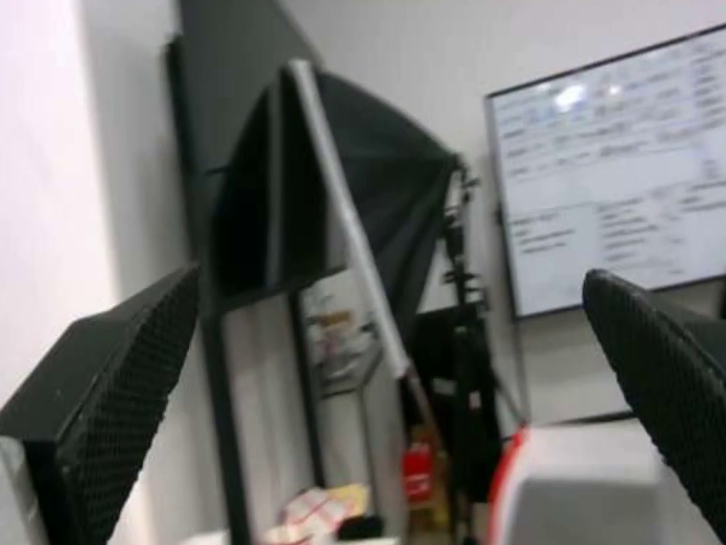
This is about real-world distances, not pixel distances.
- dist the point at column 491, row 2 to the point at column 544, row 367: 1.57 metres
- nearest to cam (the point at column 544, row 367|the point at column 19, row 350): The point at column 19, row 350
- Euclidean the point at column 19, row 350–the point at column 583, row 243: 2.35 metres
